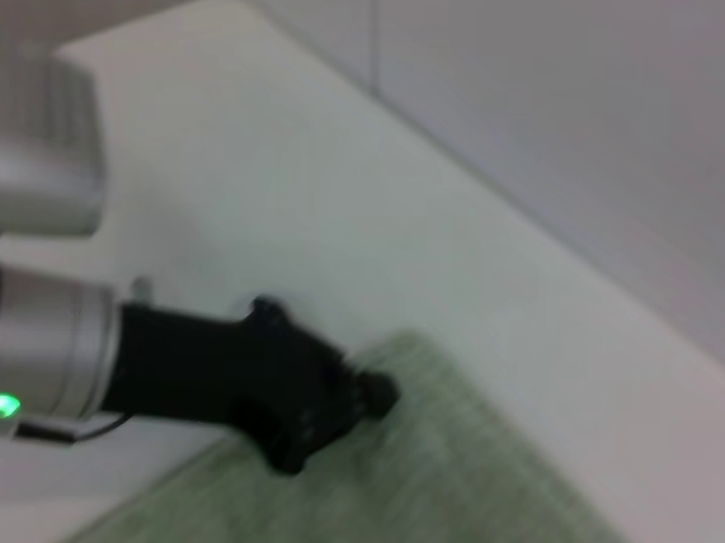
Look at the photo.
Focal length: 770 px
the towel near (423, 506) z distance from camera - 356 mm
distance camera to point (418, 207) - 501 mm
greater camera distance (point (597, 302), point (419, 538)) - point (597, 302)
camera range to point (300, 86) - 586 mm
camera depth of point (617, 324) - 439 mm
